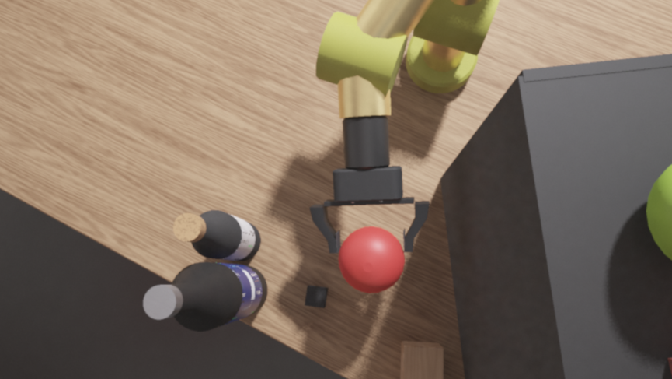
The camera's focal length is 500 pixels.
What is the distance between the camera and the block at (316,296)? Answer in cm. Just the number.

70.8

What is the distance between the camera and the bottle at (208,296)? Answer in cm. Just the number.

52.0

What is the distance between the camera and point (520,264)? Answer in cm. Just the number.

39.9

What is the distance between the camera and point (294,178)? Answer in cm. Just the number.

76.6

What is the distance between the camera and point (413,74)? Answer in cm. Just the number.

75.3

